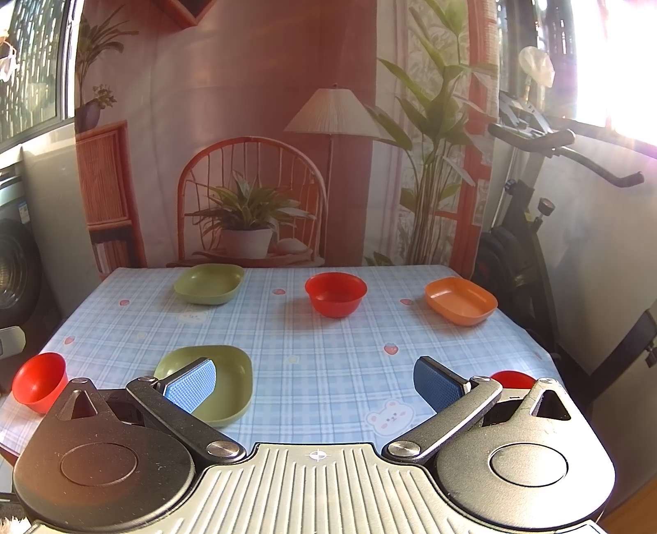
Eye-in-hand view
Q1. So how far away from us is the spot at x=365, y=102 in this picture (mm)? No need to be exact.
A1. 702

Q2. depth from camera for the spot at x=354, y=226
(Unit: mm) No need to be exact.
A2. 880

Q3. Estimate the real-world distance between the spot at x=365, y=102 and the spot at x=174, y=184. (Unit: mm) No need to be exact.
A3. 563

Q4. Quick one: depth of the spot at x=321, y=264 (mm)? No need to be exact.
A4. 932

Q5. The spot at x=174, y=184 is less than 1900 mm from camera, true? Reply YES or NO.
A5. YES.

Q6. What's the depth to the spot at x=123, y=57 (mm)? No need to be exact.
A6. 543

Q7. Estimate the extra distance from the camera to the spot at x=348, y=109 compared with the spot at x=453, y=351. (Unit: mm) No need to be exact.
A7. 193

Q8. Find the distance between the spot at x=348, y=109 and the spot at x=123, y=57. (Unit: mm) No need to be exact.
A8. 659

